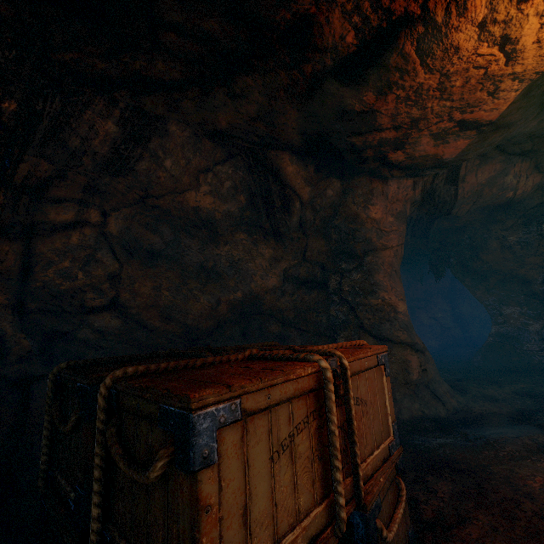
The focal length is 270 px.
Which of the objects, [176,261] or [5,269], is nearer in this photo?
[5,269]

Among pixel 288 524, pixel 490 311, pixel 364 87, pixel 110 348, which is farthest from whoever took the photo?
pixel 490 311

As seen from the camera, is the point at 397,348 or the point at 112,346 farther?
the point at 397,348

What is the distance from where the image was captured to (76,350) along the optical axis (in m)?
4.51

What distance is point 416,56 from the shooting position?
292 centimetres

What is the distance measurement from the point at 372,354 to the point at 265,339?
4.36 m

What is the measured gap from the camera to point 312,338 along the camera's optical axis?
6.30 m

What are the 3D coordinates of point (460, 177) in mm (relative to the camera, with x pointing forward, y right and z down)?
(6277, 4345, -2187)

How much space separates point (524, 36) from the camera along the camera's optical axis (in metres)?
2.72

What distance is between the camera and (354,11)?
2.73 m

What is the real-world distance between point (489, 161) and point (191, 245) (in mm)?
6737

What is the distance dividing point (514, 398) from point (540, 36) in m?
6.55

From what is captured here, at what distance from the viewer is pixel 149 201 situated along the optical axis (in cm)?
480

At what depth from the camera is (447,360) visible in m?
11.3

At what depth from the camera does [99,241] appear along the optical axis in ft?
14.5

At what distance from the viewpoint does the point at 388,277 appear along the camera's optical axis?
587 centimetres

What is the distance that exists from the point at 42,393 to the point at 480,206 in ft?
32.8

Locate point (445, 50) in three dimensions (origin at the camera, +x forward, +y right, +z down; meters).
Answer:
(2.82, 1.80, -2.29)

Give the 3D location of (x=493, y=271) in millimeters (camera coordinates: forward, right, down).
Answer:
(9062, 7377, -14)

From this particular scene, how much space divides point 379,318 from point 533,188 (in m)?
5.06

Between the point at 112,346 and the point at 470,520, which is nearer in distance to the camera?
the point at 470,520

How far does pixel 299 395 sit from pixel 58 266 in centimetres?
439

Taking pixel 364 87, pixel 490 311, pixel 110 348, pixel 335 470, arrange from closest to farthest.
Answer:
pixel 335 470, pixel 364 87, pixel 110 348, pixel 490 311
